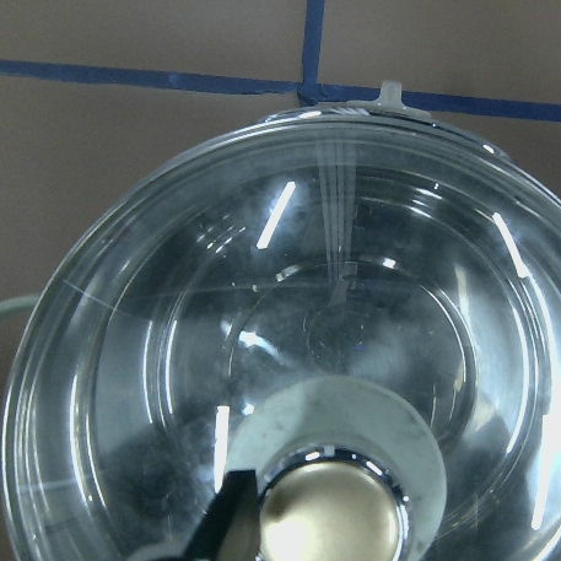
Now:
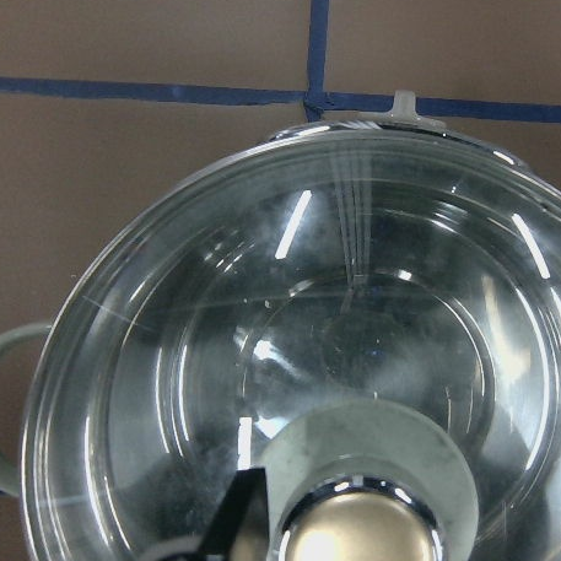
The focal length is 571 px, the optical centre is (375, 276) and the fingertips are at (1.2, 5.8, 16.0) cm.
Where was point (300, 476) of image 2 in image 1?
[273, 449]
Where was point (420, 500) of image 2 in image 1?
[390, 473]
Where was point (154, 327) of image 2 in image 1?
[137, 312]
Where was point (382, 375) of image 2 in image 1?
[365, 360]
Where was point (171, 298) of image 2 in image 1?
[158, 283]
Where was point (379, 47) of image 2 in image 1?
[373, 41]
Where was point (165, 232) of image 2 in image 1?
[148, 215]
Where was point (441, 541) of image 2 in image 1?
[408, 514]
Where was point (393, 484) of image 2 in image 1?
[364, 457]
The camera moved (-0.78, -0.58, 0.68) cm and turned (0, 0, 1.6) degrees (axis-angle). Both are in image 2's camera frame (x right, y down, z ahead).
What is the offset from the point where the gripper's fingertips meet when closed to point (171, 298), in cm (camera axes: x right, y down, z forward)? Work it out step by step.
In image 1: (158, 283)
Lens distortion: small
Corrected for the turn = (158, 283) rotated by (0, 0, -1.6) degrees = (158, 289)
Disparity in x = 158 - 171 = -13 px
Pixels from centre = 158 - 375 = -217 px
Depth = (focal length · move right - pixels from centre · move ahead) / disparity = (571 · (-0.78) - (-217) · 0.68) / (-13) = (-445.38 - (-147.56)) / (-13) = -297.82 / (-13) = 22.9 cm
Right of the camera = (x - centre x) · depth / focal length = (171 - 375) · 22.9 / 571 = -8.2 cm
Down from the camera = (y - centre y) · depth / focal length = (298 - 276) · 22.9 / 571 = 0.9 cm
Offset = (right, down, depth) - fingertips = (-8.2, 0.9, 22.9) - (1.2, 5.8, 16.0) = (-9.4, -4.9, 6.9) cm
Would the fingertips close on that exact spot? no
